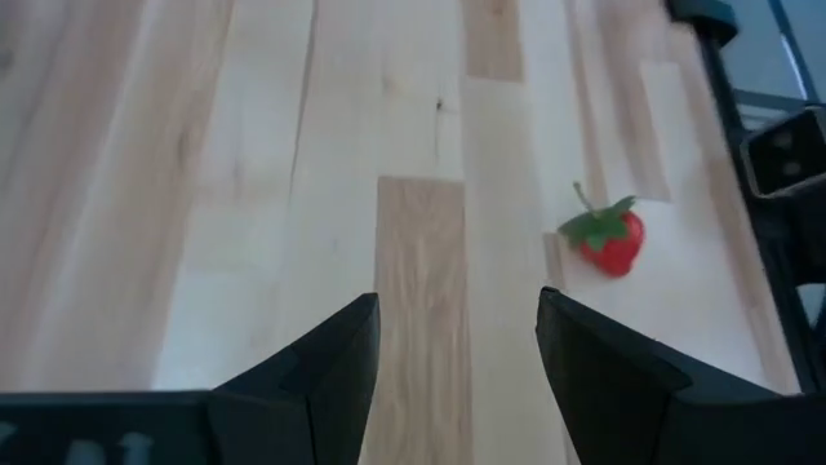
The TCP must translate sideways to align with the red toy strawberry at x=607, y=231, by 8.3 cm to the right.
From the viewpoint of this photo, the red toy strawberry at x=607, y=231 is 20.4 cm away.
